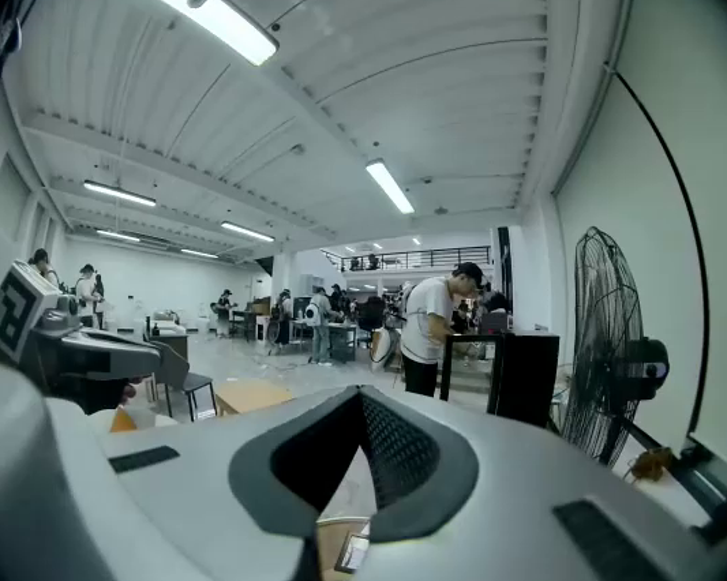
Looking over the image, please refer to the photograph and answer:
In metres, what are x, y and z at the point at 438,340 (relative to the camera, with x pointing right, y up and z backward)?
(0.532, -0.354, -1.396)

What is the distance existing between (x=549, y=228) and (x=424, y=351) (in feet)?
7.673

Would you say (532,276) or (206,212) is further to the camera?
(206,212)

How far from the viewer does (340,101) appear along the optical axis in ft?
4.776

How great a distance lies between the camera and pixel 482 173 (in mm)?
2390

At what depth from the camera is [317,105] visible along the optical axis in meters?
1.457

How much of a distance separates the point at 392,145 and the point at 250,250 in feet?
15.752

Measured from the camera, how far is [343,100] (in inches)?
56.69

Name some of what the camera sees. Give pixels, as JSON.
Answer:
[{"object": "container", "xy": [330, 536]}]

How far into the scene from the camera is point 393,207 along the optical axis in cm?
366.3

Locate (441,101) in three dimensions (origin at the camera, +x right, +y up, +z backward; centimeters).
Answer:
(70.3, 168.9, -138.3)

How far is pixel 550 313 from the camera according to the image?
2074 millimetres

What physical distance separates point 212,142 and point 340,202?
7.240ft

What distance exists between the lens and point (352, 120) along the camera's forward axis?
1.695 meters

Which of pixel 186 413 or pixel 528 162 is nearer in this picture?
pixel 186 413

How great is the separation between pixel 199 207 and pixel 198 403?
3.592 meters

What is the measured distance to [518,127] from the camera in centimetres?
147.2

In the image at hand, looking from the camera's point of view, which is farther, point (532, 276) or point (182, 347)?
point (532, 276)
